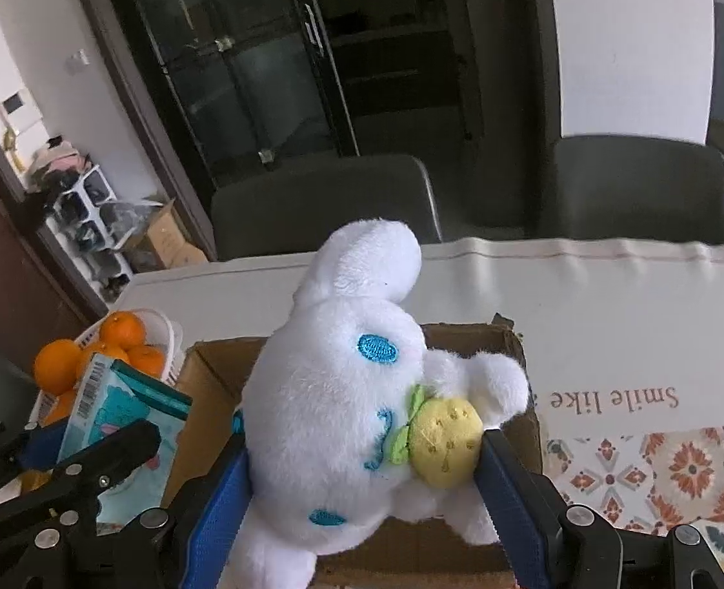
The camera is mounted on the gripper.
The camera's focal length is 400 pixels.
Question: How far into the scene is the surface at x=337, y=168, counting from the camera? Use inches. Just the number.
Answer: 21.9

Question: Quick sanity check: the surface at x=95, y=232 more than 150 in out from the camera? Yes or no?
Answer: no

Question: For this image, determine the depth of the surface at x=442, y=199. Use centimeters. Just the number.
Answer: 191.6

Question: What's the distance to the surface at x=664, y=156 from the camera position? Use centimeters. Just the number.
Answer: 47.1

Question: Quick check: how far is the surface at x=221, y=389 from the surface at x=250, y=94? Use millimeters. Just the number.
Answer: 1358

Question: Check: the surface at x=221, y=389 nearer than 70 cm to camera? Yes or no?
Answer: yes

